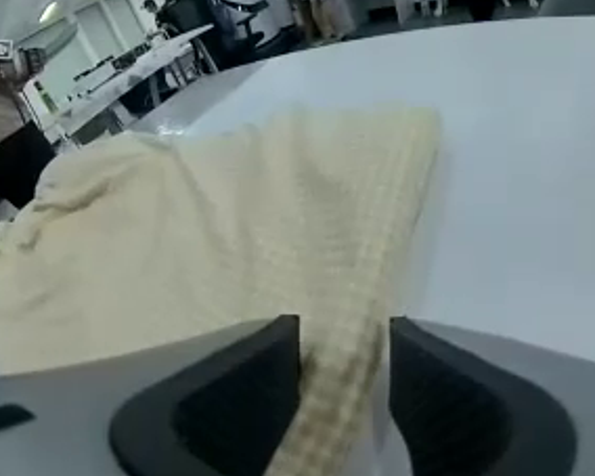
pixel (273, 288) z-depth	15.2 centimeters
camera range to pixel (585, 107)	13.9 centimeters
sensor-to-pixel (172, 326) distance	16.1 centimeters
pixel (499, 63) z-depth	21.4 centimeters
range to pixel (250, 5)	270.8 centimeters
